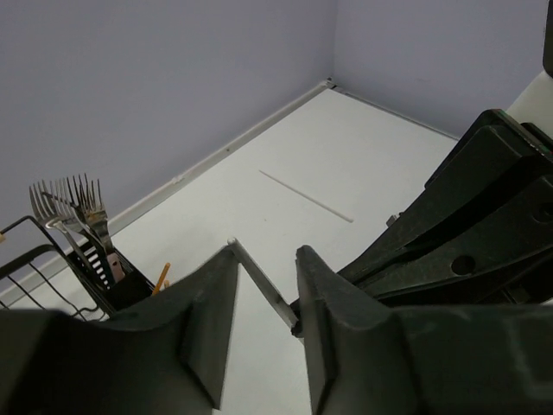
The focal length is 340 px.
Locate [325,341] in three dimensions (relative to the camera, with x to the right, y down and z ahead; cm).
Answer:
(1.0, 2.7, 7.0)

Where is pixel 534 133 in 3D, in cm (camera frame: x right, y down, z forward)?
(10.3, -3.2, 13.5)

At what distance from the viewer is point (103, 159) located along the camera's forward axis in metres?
0.595

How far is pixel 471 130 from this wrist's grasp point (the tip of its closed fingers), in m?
0.107

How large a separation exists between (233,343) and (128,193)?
1.220 ft

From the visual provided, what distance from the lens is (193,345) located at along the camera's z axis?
82 millimetres

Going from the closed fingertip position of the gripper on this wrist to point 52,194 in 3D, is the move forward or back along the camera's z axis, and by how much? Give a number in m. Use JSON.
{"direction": "forward", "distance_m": 0.235}

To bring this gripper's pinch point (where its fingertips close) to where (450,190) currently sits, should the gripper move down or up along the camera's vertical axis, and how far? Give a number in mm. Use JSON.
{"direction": "up", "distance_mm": 25}

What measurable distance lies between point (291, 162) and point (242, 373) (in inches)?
17.32

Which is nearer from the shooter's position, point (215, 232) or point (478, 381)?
point (478, 381)

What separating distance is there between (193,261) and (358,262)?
47.9 centimetres

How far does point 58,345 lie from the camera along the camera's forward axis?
39mm

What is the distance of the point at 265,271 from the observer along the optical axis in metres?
0.572

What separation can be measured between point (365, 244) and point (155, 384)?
1.862ft

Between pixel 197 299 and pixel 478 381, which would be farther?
pixel 197 299

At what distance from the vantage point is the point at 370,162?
2.418ft

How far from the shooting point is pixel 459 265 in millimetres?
135

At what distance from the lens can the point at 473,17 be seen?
66.8 cm

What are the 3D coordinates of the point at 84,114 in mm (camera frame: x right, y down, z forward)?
(-308, -154, 529)

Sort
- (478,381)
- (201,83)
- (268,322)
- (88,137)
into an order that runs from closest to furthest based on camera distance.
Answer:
(478,381), (268,322), (88,137), (201,83)

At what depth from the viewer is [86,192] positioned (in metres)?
0.395

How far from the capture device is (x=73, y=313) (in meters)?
0.533

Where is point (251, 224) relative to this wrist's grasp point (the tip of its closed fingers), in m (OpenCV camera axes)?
(-0.045, 0.006, 0.490)

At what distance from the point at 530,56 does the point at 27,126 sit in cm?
87.8

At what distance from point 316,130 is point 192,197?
33.9 cm

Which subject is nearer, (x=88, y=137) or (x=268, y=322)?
(x=268, y=322)

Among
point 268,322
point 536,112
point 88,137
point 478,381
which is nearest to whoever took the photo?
point 478,381
